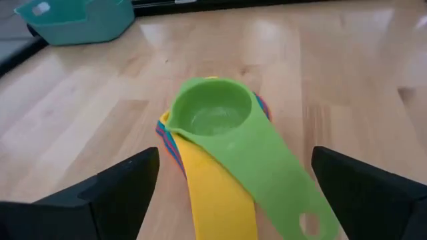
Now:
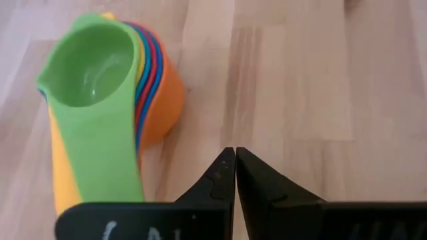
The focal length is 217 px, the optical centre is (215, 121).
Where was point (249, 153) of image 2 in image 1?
on the gripper
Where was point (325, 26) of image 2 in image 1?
[388, 108]
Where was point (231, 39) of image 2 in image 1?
[303, 112]
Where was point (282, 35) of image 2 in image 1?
[349, 113]
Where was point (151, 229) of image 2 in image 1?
on the gripper
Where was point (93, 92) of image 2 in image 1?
[200, 132]
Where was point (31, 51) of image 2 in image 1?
[118, 107]
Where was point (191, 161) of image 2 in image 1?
hidden
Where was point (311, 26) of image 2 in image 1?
[374, 108]
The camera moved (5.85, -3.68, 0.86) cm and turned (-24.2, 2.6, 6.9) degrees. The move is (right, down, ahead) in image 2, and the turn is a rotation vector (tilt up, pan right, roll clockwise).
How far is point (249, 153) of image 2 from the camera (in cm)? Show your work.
In image 1: it moves with the camera, so can't triangulate
Estimated depth: about 9.7 cm
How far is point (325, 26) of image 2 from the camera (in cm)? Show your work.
In image 1: (388, 108)
Lens distortion: small
Without the rotation = (388, 108) rotated by (24.2, -2.6, -6.9) degrees = (387, -14)
Shift in x = 387 - 325 = 62 px
Pixels from centre = 387 - 215 = 172 px
Depth = (focal length * move right - pixels from centre * move ahead) / shift = (217 * 5.85 - 172 * 0.86) / 62 = (1269.45 - 147.92) / 62 = 1121.53 / 62 = 18.1 cm
